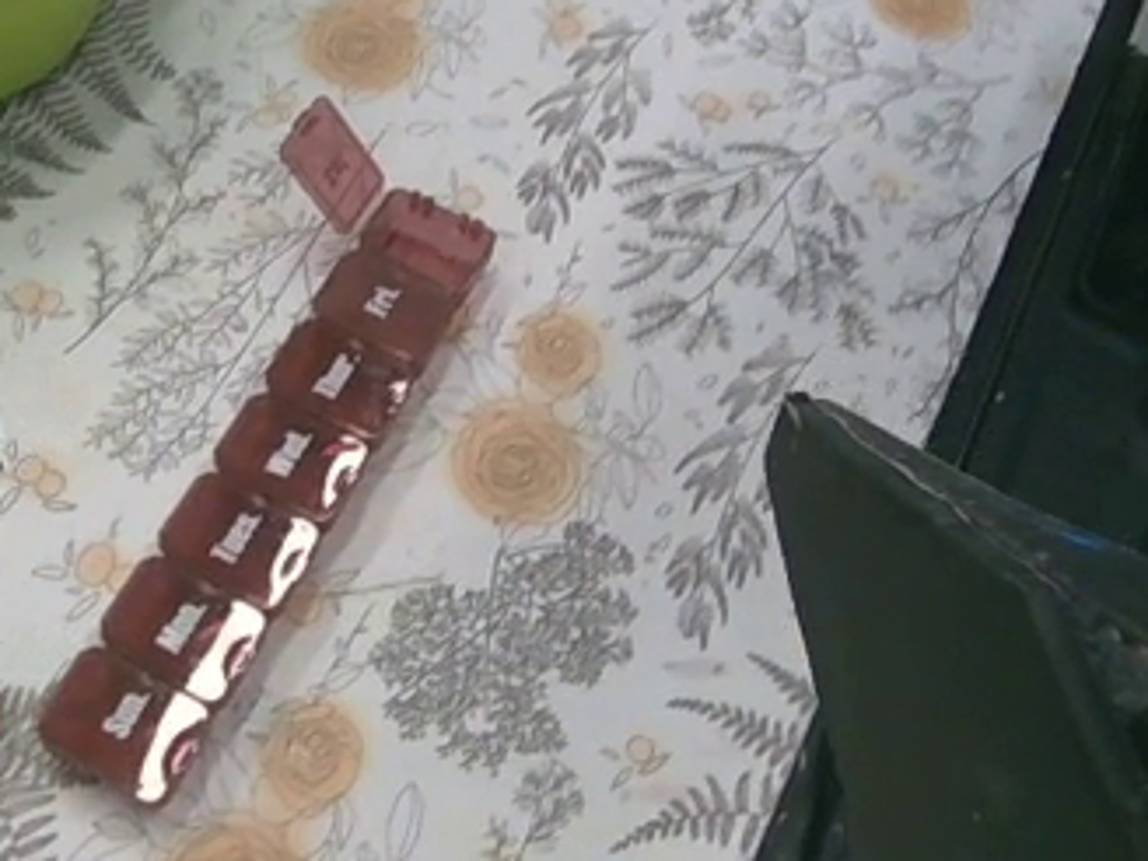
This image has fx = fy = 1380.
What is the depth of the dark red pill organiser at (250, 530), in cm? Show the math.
Physical size ≈ 19.5 cm
Edge pixels: (81, 764), (393, 189)
Size in the image = sqrt((393 - 81)^2 + (764 - 189)^2) = 654 px
Depth = focal length * physical size / size in the image = 1380 * 19.5 / 654 = 41.1 cm
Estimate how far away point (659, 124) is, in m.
0.49
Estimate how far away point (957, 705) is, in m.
0.10
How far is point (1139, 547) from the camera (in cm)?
41.8
